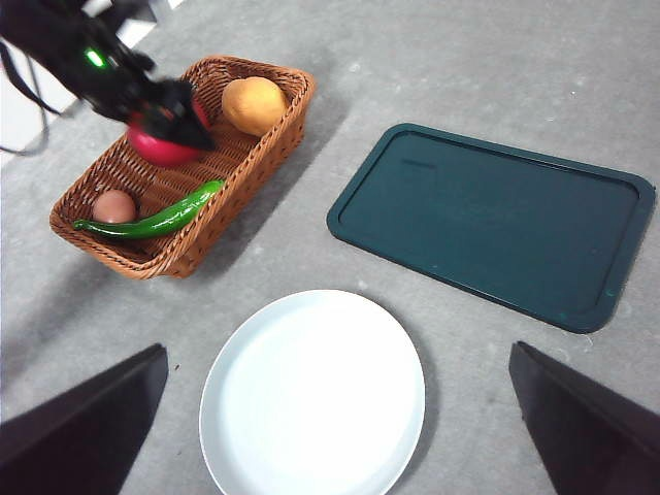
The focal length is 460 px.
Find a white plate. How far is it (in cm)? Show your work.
Position in the image: (312, 407)
Edges: (203, 392), (423, 392)
Span in the image = 423 - 203 = 220 px
Physical span: about 18.1 cm
Depth = focal length * physical span / span in the image = 460 * 18.1 / 220 = 37.8 cm
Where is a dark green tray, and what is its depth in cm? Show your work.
Position in the image: (534, 232)
Edges: (366, 161), (630, 264)
Span in the image = sqrt((630 - 366)^2 + (264 - 161)^2) = 283 px
Physical span: about 26.6 cm
Depth = focal length * physical span / span in the image = 460 * 26.6 / 283 = 43.2 cm
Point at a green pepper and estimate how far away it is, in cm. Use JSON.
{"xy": [177, 216], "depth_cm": 49.0}
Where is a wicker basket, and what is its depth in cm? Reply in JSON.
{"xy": [134, 258], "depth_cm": 46.1}
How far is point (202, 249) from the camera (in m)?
0.482
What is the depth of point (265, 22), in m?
0.736
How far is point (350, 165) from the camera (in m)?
0.522
